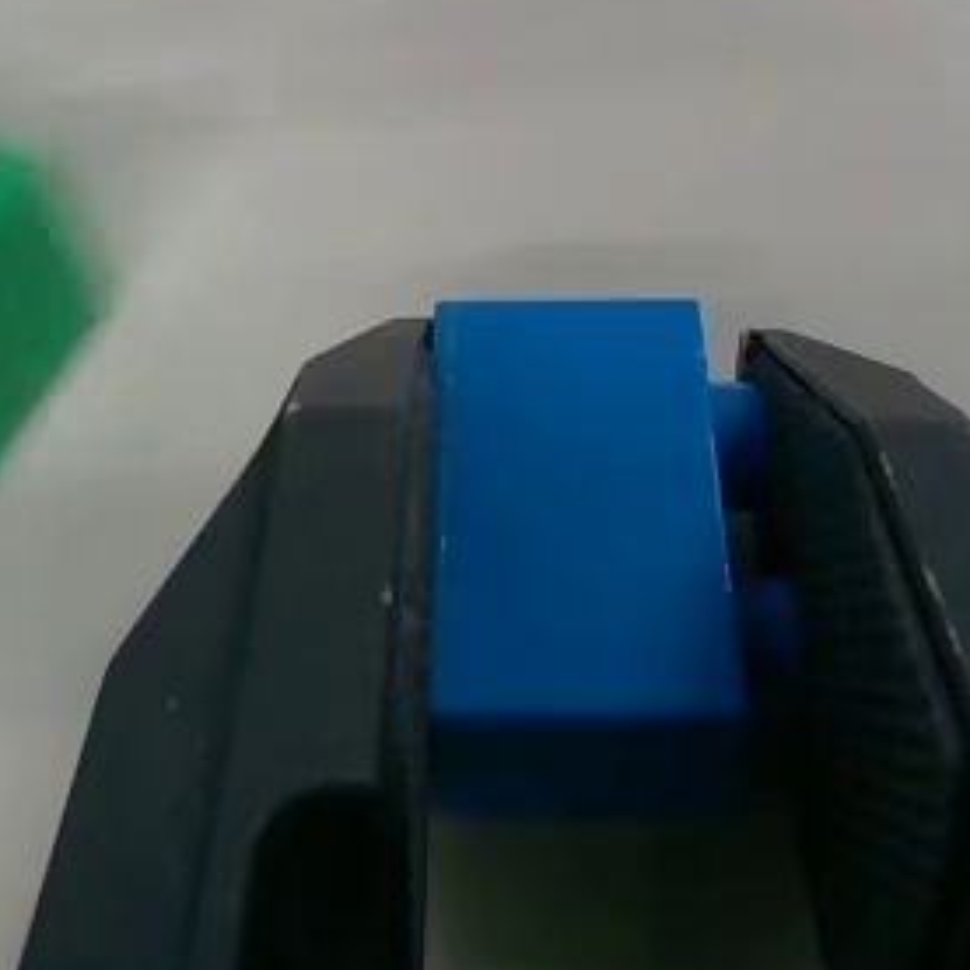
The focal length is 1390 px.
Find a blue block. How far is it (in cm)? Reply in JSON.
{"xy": [586, 688], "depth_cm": 7.7}
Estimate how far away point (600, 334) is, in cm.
9.6
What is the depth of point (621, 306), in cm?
9.8
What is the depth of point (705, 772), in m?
0.080
